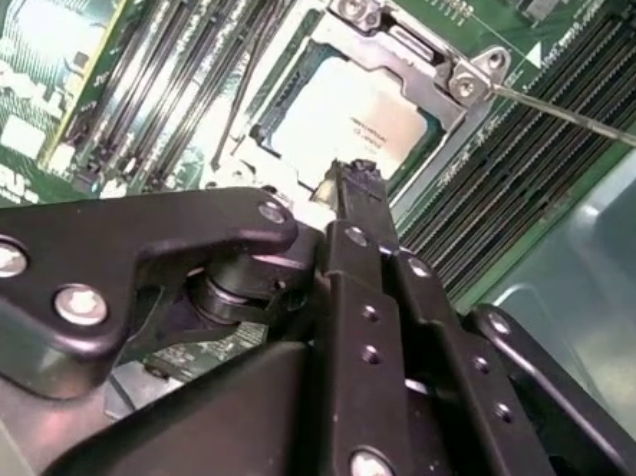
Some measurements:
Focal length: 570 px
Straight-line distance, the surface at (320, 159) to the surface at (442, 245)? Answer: 62 millimetres.
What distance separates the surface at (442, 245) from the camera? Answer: 225 millimetres.
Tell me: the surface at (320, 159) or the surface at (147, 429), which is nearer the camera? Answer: The surface at (147, 429).
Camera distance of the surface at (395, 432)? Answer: 71 millimetres.
